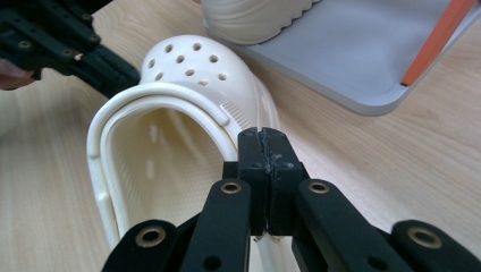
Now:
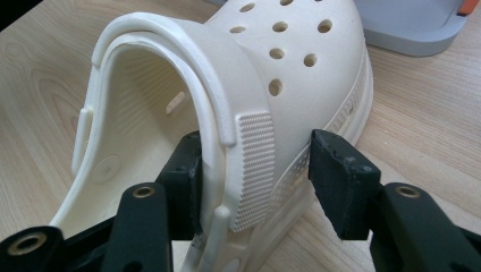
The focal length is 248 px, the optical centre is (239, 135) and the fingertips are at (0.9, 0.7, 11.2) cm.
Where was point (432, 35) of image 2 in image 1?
[375, 100]
